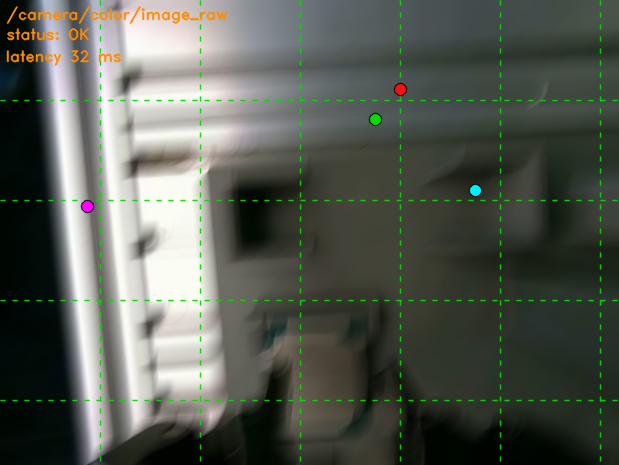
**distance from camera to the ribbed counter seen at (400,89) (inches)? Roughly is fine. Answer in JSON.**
{"value_in": 8}

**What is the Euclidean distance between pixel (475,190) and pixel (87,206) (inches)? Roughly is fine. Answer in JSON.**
{"value_in": 7}

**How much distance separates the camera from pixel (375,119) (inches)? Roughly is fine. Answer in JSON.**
{"value_in": 8}

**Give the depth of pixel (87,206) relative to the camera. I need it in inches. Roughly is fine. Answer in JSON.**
{"value_in": 8}

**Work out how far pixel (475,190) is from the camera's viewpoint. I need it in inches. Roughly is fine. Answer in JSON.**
{"value_in": 8}

